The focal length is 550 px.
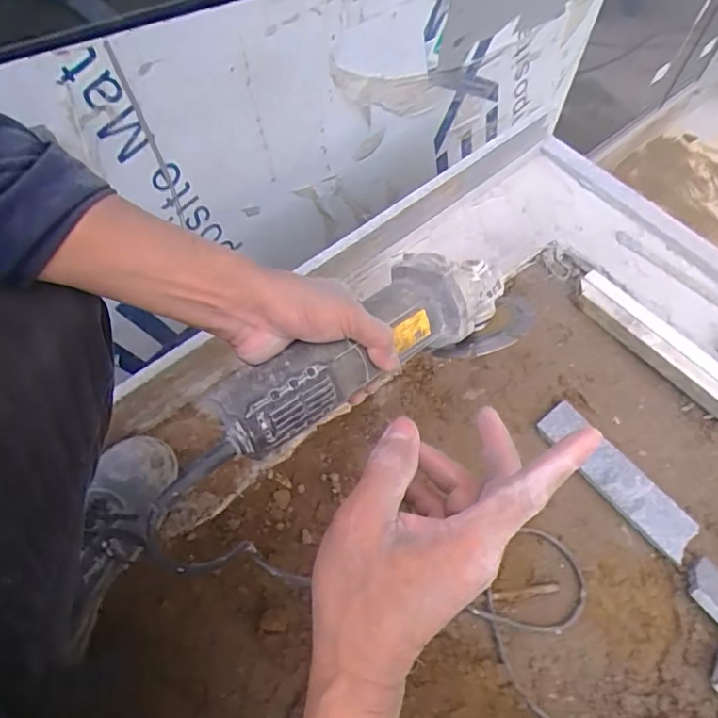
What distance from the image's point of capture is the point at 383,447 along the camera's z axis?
27.6 centimetres

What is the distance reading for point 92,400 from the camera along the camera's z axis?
37.8cm

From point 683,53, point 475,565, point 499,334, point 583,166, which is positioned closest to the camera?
point 475,565

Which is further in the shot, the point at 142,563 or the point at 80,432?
the point at 142,563

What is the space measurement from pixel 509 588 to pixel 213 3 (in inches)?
33.13

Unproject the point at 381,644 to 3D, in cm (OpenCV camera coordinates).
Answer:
(1.0, 12.6, 24.3)

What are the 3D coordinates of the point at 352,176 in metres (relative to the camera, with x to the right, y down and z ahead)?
(-0.012, -0.350, 1.056)

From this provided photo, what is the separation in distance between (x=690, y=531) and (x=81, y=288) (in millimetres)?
823

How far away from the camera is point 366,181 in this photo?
108.4 centimetres

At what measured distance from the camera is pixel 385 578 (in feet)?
0.798

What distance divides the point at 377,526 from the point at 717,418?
799 millimetres

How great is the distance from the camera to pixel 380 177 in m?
1.096

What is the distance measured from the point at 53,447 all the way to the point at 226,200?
620mm

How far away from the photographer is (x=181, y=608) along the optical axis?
0.684m

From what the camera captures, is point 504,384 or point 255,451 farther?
point 504,384

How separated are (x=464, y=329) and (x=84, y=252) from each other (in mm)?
275

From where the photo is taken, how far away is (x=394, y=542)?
0.253 meters

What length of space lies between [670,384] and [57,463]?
2.829ft

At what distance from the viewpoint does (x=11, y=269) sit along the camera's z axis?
0.319 meters

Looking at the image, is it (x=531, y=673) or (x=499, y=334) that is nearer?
(x=499, y=334)

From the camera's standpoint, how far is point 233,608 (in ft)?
2.305

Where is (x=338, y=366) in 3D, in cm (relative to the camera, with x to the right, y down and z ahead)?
(-1.4, 0.5, 38.1)

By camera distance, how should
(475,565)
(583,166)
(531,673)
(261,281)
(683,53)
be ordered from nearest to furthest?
1. (475,565)
2. (261,281)
3. (531,673)
4. (583,166)
5. (683,53)
